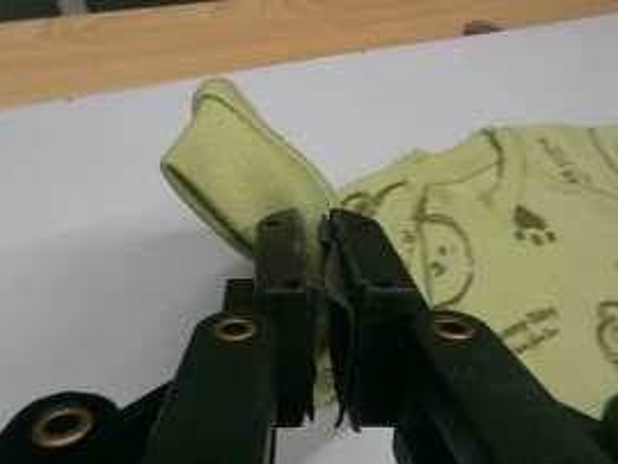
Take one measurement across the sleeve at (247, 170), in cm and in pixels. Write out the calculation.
Real size ≈ 3.2 cm
Endpoints: (200, 218), (281, 137)
Size in pixels = √((281 - 200)² + (218 - 137)²) = 115 px
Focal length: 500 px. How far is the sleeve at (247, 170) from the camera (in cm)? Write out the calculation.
Distance from the camera = focal length × real size / size in pixels = 500 × 3.2 / 115 = 13.9 cm
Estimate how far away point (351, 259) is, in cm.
9.6
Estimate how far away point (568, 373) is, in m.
0.247
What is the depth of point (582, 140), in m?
0.342
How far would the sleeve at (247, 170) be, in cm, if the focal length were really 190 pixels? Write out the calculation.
Distance from the camera = focal length × real size / size in pixels = 190 × 3.2 / 115 = 5.3 cm
